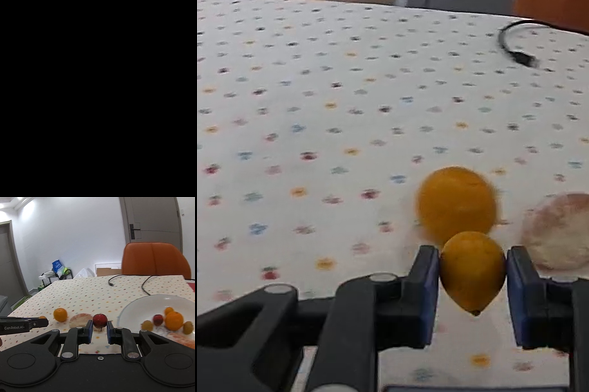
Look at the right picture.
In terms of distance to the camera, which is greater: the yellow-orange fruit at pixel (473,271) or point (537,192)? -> Point (537,192) is the farther one.
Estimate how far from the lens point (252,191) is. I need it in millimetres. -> Estimated at 247mm.
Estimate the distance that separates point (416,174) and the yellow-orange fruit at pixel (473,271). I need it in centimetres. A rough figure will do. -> They're about 14cm apart.
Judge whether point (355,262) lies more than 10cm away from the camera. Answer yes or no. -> Yes.
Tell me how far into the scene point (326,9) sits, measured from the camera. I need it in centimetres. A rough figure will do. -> Around 46cm.
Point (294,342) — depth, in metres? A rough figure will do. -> That's 0.09m.
